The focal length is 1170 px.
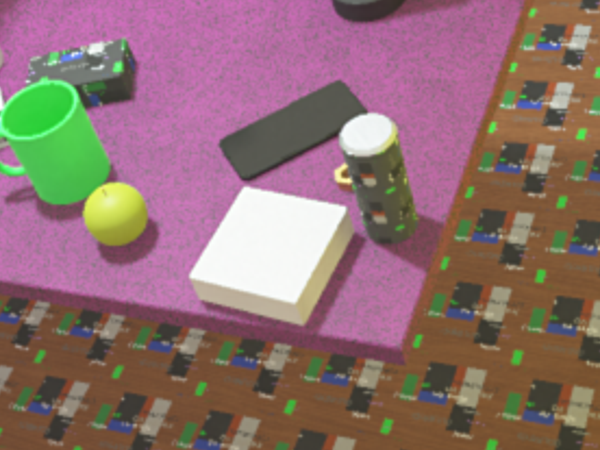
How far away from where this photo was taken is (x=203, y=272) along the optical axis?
1.134 m

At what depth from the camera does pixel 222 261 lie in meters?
1.138

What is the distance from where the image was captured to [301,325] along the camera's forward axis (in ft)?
3.644

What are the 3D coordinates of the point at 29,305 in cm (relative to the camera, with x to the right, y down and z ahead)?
(-52.7, 15.7, 226.0)

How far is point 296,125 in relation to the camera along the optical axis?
50.59 inches

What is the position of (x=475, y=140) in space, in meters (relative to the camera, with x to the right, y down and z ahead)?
(0.180, -0.088, 1.220)

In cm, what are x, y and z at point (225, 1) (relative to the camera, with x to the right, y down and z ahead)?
(-9.5, -28.4, 148.1)

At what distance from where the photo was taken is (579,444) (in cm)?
180.3

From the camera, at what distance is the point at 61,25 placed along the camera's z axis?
5.028 feet

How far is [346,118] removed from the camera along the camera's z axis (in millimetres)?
1273

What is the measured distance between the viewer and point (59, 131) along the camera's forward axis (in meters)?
1.230

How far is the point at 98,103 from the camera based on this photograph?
4.587 feet
